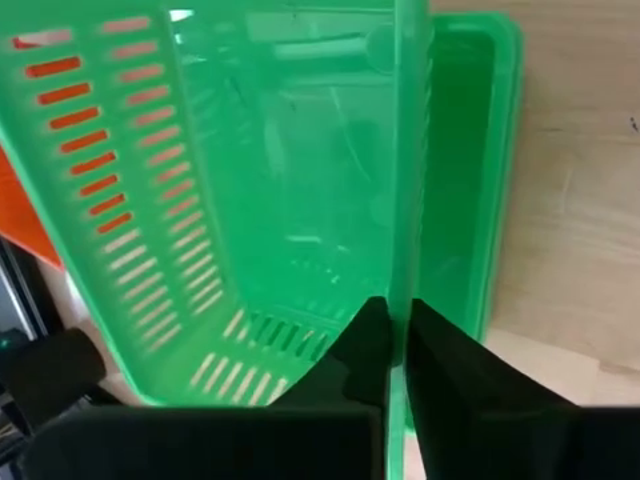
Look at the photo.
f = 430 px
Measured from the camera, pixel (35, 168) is 14 centimeters away.
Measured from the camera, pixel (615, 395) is 18 centimeters away.
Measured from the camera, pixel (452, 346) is 7 centimeters away.
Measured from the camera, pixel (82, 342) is 59 centimeters away.
